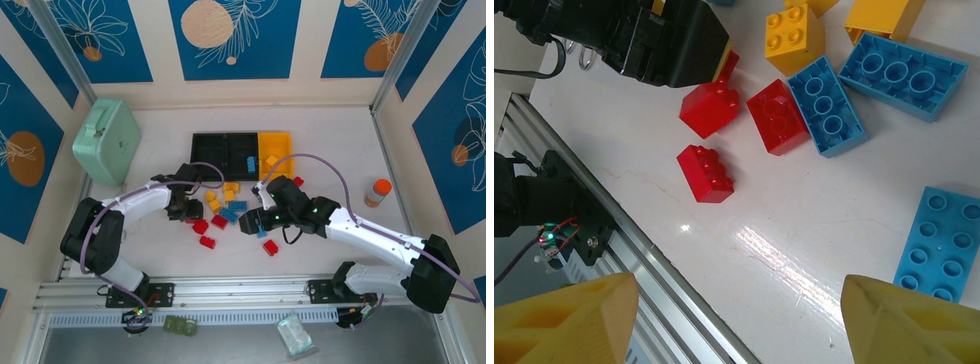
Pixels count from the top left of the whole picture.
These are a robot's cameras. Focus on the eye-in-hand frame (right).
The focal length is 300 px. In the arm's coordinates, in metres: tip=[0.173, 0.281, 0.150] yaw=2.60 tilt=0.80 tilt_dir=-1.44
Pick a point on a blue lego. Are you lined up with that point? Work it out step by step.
Blue lego: at (942, 242)
Spot straight below the gripper: (844, 250)
Error right in the image ≈ 0.057 m
Error up in the image ≈ 0.010 m
Image right, in the arm's axes = (cos(yaw), sin(yaw)) = (cos(2.60), sin(2.60)) = (-0.857, 0.516)
Image up, in the arm's axes = (-sin(yaw), cos(yaw)) = (-0.516, -0.857)
Move = error right · image right + error up · image up = 0.057 · (-0.857, 0.516) + 0.010 · (-0.516, -0.857) = (-0.054, 0.021) m
Goal = tip + move = (0.173, 0.281) + (-0.054, 0.021) = (0.119, 0.302) m
Length of the move = √((-0.054)² + 0.021²) = 0.058 m
Lined up (within 0.02 m)? 0.058 ≥ 0.02, so no
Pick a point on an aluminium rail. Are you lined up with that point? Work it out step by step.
Aluminium rail: at (647, 258)
Spot straight below the gripper: (844, 250)
Error right in the image ≈ -0.209 m
Error up in the image ≈ -0.022 m
Image right, in the arm's axes = (cos(yaw), sin(yaw)) = (cos(2.60), sin(2.60)) = (-0.857, 0.516)
Image up, in the arm's axes = (-sin(yaw), cos(yaw)) = (-0.516, -0.857)
Move = error right · image right + error up · image up = -0.209 · (-0.857, 0.516) + (-0.022) · (-0.516, -0.857) = (0.190, -0.089) m
Goal = tip + move = (0.173, 0.281) + (0.190, -0.089) = (0.363, 0.192) m
Length of the move = √(0.190² + (-0.089)²) = 0.210 m
Lined up (within 0.02 m)? 0.210 ≥ 0.02, so no
